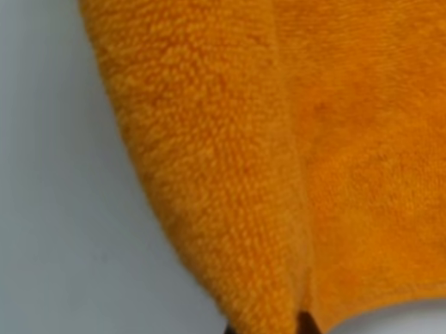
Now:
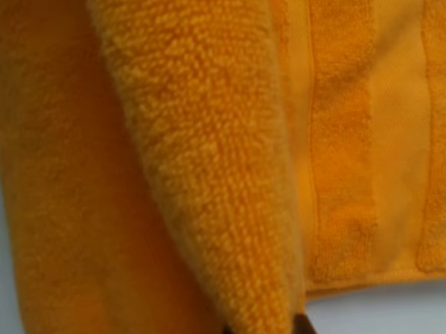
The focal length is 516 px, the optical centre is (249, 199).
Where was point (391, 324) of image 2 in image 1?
out of view
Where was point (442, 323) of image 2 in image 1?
out of view
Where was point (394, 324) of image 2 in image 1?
out of view
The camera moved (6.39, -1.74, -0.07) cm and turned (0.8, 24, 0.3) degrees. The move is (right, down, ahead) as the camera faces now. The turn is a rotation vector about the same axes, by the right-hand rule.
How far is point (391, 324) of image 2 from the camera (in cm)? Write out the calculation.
Same point in image 1: out of view, so can't triangulate
Depth by eye ≈ 24.9 cm
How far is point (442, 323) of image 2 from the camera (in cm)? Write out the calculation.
Same point in image 1: out of view, so can't triangulate
Depth by eye ≈ 25.7 cm
